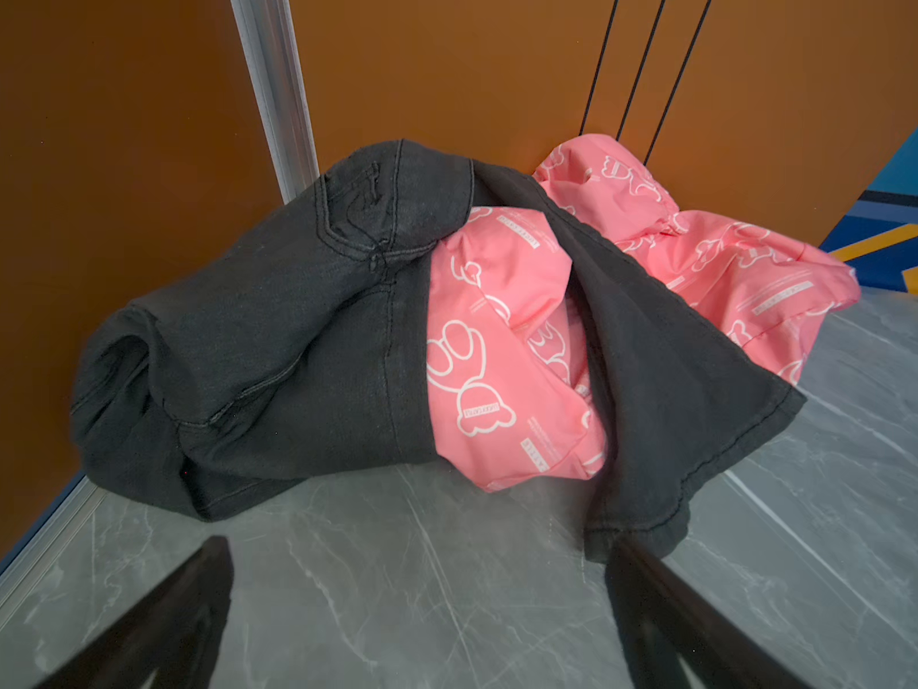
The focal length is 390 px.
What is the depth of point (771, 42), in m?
0.33
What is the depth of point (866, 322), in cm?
37.4
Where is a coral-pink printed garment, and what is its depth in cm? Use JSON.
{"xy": [518, 426], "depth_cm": 21.3}
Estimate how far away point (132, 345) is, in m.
0.28
